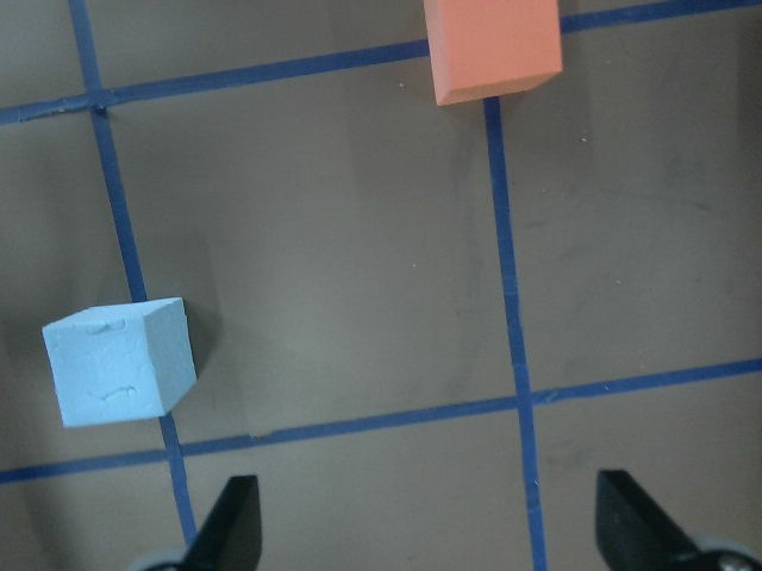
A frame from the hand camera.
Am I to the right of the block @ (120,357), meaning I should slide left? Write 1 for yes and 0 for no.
1
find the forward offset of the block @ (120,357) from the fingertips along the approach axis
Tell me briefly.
0.143 m forward.
